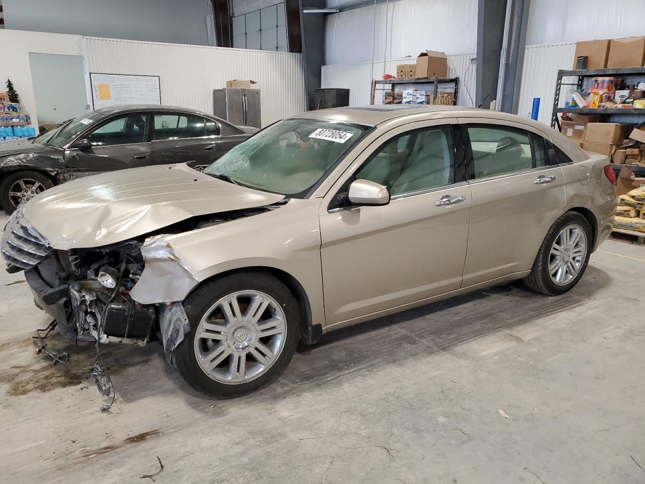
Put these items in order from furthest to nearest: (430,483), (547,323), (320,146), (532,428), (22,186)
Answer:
(22,186) > (547,323) > (320,146) > (532,428) > (430,483)

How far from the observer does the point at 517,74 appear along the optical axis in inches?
358

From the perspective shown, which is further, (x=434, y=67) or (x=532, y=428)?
(x=434, y=67)

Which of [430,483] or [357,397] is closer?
[430,483]

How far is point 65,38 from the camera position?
13.4 m

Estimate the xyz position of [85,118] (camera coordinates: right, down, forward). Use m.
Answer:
(-3.32, -1.72, 6.83)

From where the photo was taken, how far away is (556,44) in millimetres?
8539

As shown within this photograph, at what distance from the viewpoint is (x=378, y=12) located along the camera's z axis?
12602 mm

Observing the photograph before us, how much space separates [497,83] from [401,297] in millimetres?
7790

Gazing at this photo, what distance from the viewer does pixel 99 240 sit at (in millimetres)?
2432

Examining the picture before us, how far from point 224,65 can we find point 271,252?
482 inches

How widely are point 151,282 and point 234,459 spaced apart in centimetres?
92

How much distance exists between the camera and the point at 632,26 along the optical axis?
7508mm

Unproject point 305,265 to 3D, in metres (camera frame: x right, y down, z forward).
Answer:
(-0.09, 0.13, 2.65)

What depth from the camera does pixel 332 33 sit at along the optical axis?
47.5 ft

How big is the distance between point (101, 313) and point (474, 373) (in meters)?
2.16

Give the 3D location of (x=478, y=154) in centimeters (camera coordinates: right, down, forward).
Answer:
(107, -60, 334)

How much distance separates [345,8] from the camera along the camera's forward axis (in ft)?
44.9

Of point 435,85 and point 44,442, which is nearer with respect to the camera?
point 44,442

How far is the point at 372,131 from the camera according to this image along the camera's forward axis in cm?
297

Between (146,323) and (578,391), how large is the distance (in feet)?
7.98

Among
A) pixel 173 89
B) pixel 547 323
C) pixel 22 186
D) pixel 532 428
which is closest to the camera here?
pixel 532 428

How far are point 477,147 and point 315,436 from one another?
7.11 ft
